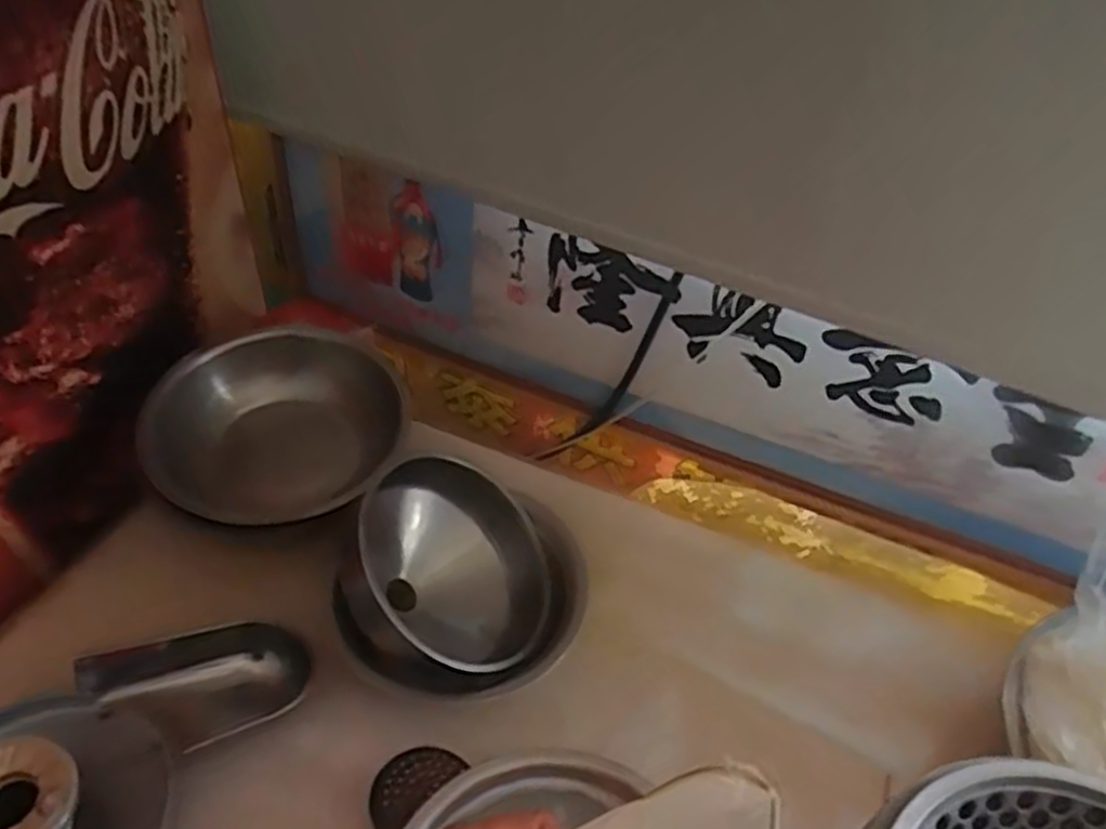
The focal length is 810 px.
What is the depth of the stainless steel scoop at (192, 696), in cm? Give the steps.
Edge pixels: (78, 693), (305, 643)
Real span ≈ 24.5 cm
Span in the image = √((305 − 78)² + (693 − 643)²) = 232 px
Distance = focal length × real span ÷ span in the image = 810 × 24.5 ÷ 232 = 85.5 cm
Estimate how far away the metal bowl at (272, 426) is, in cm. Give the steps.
Edge pixels: (136, 427), (407, 427)
Real span ≈ 33.4 cm
Span in the image = 407 − 136 = 271 px
Distance = focal length × real span ÷ span in the image = 810 × 33.4 ÷ 271 = 99.8 cm
